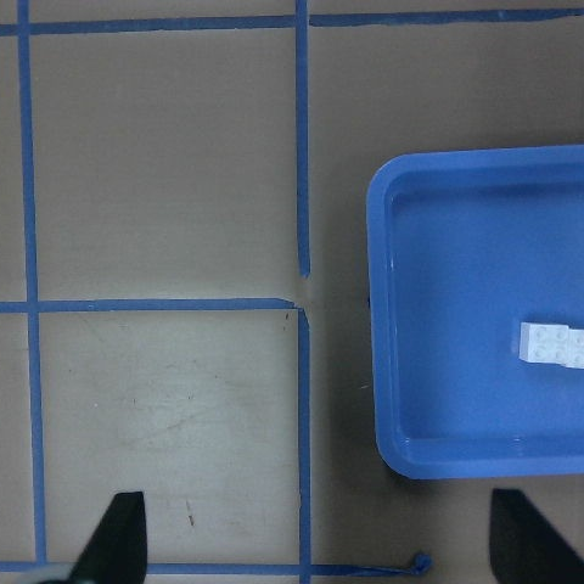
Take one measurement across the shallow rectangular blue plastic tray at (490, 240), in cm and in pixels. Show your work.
Physical size ≈ 26.3 cm
Edge pixels: (513, 149), (526, 473)
Apparent size = √((526 - 513)² + (473 - 149)²) = 324 px
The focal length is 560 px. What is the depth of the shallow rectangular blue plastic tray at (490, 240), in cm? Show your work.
Depth = focal length × physical size / apparent size = 560 × 26.3 / 324 = 45.5 cm
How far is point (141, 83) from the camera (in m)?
0.487
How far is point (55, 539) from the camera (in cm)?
51.4
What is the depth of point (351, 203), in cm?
48.7
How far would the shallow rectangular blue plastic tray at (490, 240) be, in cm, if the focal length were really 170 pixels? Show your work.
Depth = focal length × physical size / apparent size = 170 × 26.3 / 324 = 13.8 cm
